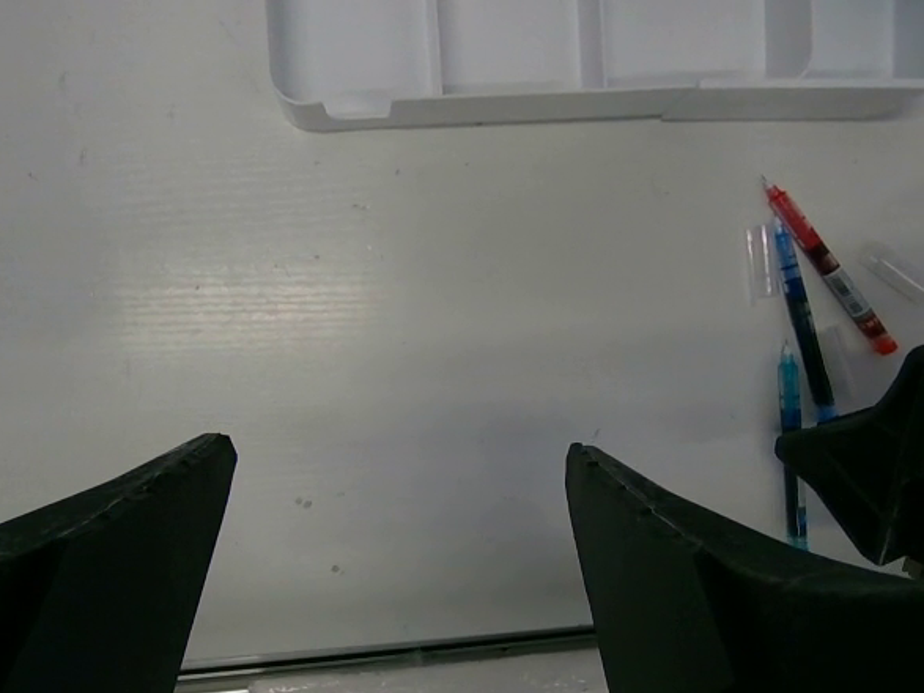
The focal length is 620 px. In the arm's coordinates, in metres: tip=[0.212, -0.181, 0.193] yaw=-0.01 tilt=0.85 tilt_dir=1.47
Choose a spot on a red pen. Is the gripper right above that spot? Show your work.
Red pen: pixel (855, 306)
Where the gripper would land: (376, 402)
Gap right in the image ≈ 0.264 m
Gap up in the image ≈ 0.055 m
Image right, in the arm's axes = (cos(yaw), sin(yaw)) = (cos(-0.01), sin(-0.01)) = (1.000, -0.010)
Image up, in the arm's axes = (-sin(yaw), cos(yaw)) = (0.010, 1.000)
Move = gap right · image right + gap up · image up = 0.264 · (1.000, -0.010) + 0.055 · (0.010, 1.000) = (0.265, 0.052) m
Goal = tip + move = (0.212, -0.181) + (0.265, 0.052) = (0.477, -0.129) m
Length of the move = √(0.265² + 0.052²) = 0.270 m
Lined up (within 0.02 m)? 0.270 ≥ 0.02, so no
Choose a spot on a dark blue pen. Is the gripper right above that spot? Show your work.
Dark blue pen: pixel (800, 314)
Where the gripper would land: (376, 402)
Gap right in the image ≈ 0.234 m
Gap up in the image ≈ 0.050 m
Image right, in the arm's axes = (cos(yaw), sin(yaw)) = (cos(-0.01), sin(-0.01)) = (1.000, -0.010)
Image up, in the arm's axes = (-sin(yaw), cos(yaw)) = (0.010, 1.000)
Move = gap right · image right + gap up · image up = 0.234 · (1.000, -0.010) + 0.050 · (0.010, 1.000) = (0.235, 0.048) m
Goal = tip + move = (0.212, -0.181) + (0.235, 0.048) = (0.447, -0.133) m
Length of the move = √(0.235² + 0.048²) = 0.240 m
Lined up (within 0.02 m)? 0.240 ≥ 0.02, so no
